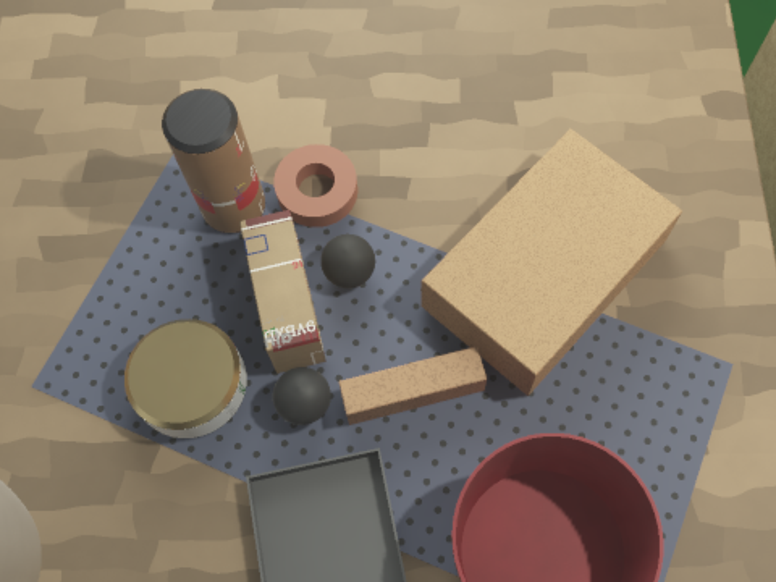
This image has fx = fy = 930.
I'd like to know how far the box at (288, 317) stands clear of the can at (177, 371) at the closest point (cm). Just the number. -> 2.2
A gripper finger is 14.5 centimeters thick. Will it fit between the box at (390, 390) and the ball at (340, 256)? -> no
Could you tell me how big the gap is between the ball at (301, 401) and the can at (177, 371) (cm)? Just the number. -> 2.5
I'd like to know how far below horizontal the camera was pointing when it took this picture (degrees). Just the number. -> 68
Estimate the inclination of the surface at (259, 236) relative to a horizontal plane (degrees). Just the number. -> 0
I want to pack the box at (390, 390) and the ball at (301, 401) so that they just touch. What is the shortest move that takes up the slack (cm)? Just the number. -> 0.8
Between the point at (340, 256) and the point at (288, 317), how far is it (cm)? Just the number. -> 6.6
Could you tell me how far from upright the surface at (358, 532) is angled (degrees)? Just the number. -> 90
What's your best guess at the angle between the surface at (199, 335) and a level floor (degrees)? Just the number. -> 0
